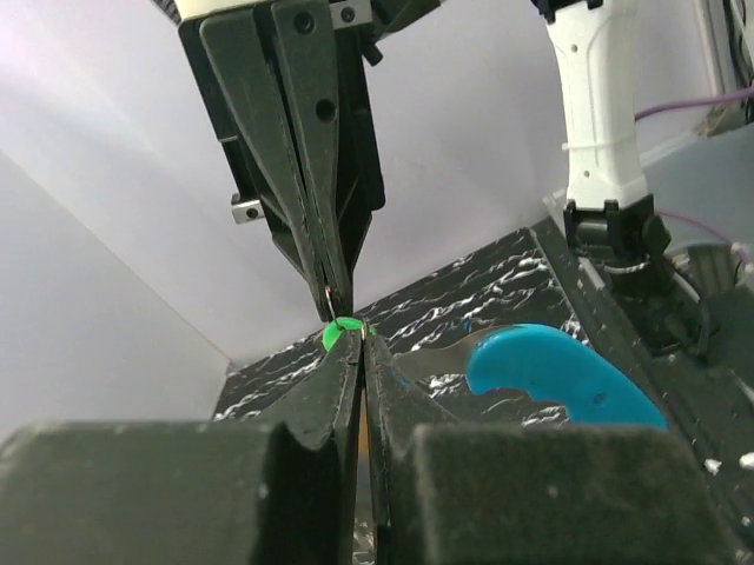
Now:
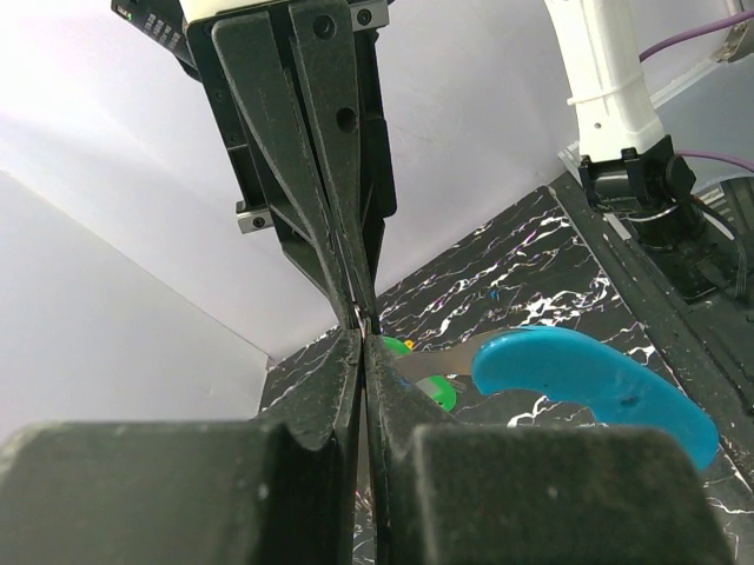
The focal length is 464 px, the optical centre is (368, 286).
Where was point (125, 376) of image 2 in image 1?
[77, 361]
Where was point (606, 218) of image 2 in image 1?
[582, 265]
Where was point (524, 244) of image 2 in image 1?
[502, 280]
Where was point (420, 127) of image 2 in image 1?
[414, 154]
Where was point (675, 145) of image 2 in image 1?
[656, 204]
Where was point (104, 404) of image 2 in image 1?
[50, 388]
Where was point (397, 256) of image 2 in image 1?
[374, 276]
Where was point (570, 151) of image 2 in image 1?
[555, 198]
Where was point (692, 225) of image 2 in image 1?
[662, 282]
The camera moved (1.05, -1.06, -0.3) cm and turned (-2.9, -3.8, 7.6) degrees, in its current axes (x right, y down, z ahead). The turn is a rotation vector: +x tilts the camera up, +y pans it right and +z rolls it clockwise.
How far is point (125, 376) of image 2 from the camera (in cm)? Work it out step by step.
Match in image 1: (77, 361)
Lens distortion: small
Without the rotation = (77, 361) rotated by (2.9, 3.8, -7.6) degrees = (131, 369)
Disparity in y = 369 - 376 = -7 px, too small to triangulate
Depth by eye: about 79.0 cm
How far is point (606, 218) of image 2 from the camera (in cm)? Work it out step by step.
Match in image 1: (582, 265)
Lens distortion: small
Without the rotation = (582, 265) rotated by (2.9, 3.8, -7.6) degrees = (615, 209)
Disparity in x = 615 - 606 = 9 px, too small to triangulate
Depth by eye: about 63.1 cm
